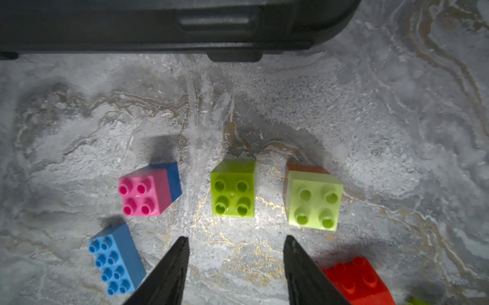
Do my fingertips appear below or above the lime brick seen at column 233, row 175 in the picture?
below

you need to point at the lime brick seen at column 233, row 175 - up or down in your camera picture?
up

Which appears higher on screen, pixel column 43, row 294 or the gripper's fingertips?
the gripper's fingertips

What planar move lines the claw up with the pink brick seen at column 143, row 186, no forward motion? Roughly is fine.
74 millimetres to the left, 3 millimetres up

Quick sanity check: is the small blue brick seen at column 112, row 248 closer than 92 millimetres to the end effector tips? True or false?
false

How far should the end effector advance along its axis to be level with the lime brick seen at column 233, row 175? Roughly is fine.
39 millimetres

